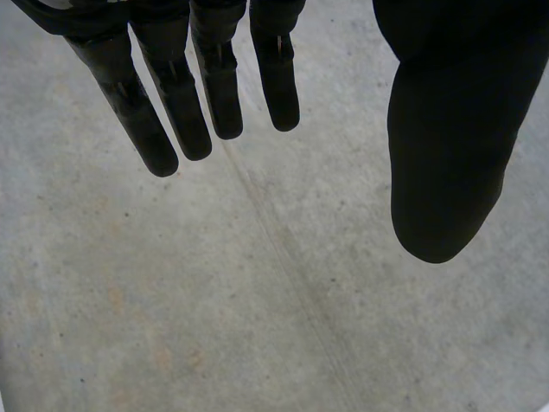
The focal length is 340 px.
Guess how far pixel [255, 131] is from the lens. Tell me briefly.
In camera coordinates, pixel [255, 131] has a depth of 0.842 m.
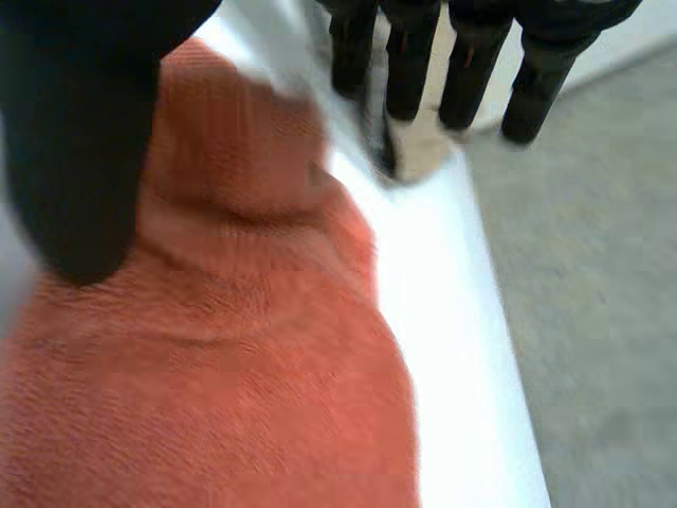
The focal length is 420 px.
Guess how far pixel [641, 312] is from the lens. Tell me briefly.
In camera coordinates, pixel [641, 312] has a depth of 0.587 m.
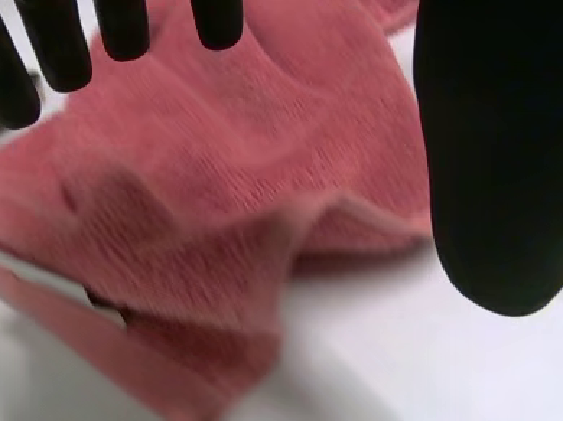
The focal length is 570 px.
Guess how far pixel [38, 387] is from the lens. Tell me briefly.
In camera coordinates, pixel [38, 387] has a depth of 0.202 m.
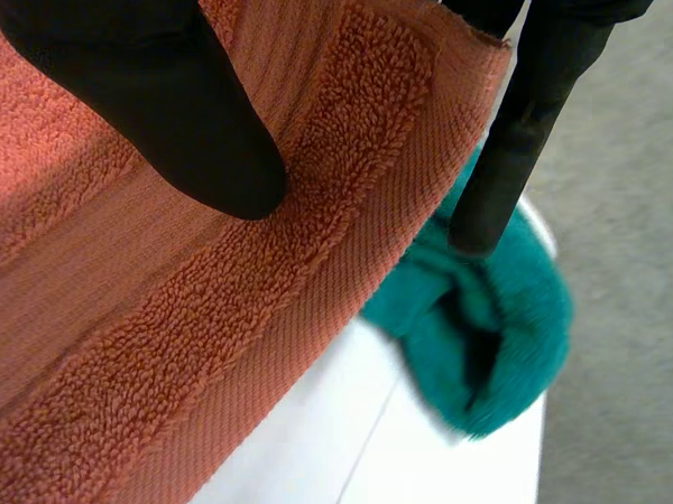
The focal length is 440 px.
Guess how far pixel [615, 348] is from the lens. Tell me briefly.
In camera coordinates, pixel [615, 348] has a depth of 0.650 m.
